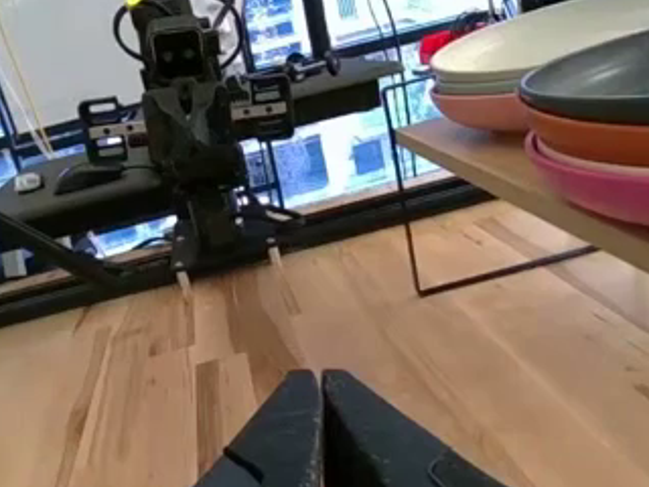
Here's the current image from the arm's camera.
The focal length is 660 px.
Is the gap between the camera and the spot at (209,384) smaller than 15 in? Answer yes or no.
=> No.
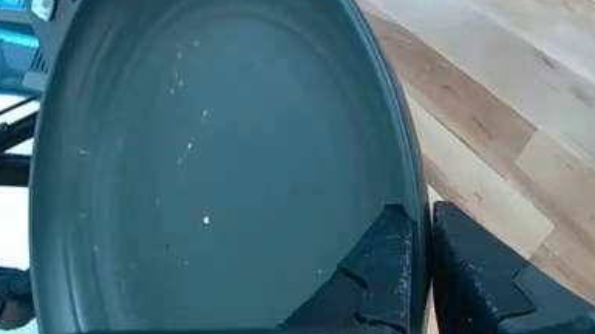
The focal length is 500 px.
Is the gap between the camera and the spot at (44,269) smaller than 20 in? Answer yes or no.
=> Yes.
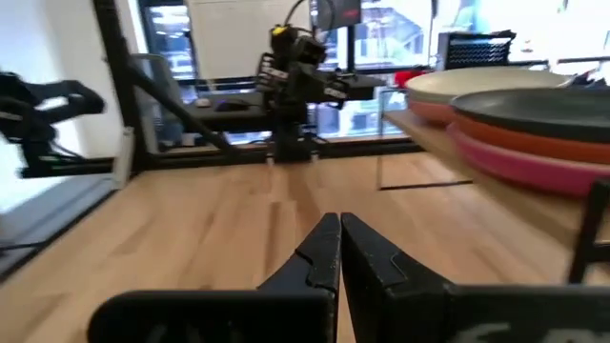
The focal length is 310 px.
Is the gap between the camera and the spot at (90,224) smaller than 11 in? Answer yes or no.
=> No.
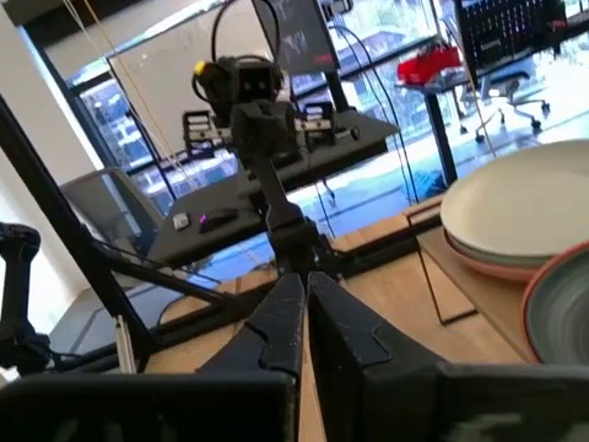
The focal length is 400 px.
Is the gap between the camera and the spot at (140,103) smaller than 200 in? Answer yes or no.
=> Yes.
